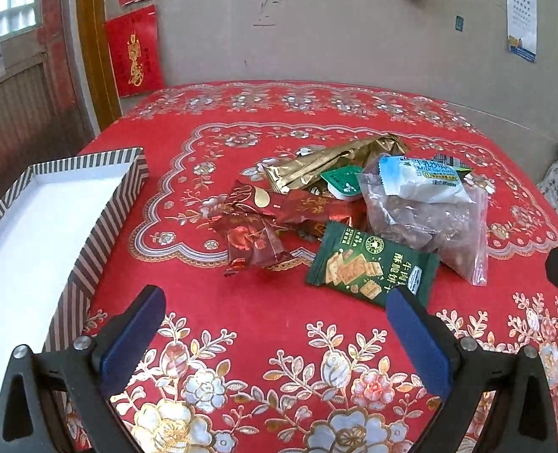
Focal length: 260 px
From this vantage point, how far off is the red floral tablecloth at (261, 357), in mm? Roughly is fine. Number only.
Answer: 151
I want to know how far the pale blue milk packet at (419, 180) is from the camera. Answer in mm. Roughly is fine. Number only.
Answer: 181
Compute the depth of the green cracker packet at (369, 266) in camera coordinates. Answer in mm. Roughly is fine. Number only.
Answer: 182
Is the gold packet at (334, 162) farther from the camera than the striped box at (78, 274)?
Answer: yes
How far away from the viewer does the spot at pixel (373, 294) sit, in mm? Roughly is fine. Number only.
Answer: 176
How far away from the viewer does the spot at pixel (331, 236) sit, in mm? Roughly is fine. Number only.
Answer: 199
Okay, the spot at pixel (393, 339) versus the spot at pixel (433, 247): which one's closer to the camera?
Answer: spot at pixel (393, 339)
